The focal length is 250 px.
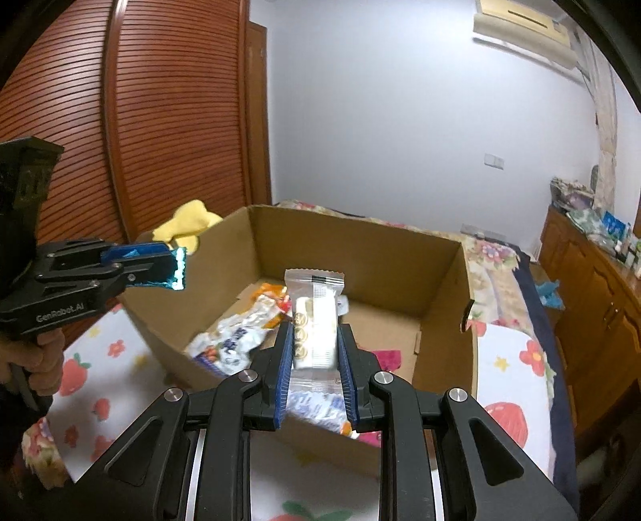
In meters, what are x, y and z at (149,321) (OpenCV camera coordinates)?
(-0.180, 0.062, 0.222)

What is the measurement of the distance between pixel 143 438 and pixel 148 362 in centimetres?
28.0

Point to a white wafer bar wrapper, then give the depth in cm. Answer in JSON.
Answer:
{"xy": [315, 321], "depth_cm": 10.6}

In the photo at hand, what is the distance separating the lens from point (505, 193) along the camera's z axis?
4.648 ft

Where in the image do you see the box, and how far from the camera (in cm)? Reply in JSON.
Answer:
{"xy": [361, 253], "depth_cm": 31.2}

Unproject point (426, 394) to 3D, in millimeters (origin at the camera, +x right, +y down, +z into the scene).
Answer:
(38, 43, 69)

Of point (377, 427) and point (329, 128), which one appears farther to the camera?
point (329, 128)

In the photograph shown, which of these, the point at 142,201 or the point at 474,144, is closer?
the point at 142,201

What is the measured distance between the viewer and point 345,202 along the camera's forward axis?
2107 mm

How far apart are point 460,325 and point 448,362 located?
0.032 meters

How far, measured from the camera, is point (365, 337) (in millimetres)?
297

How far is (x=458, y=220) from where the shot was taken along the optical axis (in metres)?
1.723

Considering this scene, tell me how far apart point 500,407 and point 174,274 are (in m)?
0.348

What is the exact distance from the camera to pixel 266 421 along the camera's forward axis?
0.199ft

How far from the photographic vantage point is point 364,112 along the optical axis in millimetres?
1624

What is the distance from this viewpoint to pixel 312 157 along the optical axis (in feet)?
6.619

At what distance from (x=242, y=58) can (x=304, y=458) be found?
4.641 ft

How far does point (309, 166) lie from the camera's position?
207.8 centimetres

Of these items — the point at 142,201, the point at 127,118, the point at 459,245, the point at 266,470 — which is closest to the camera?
the point at 266,470
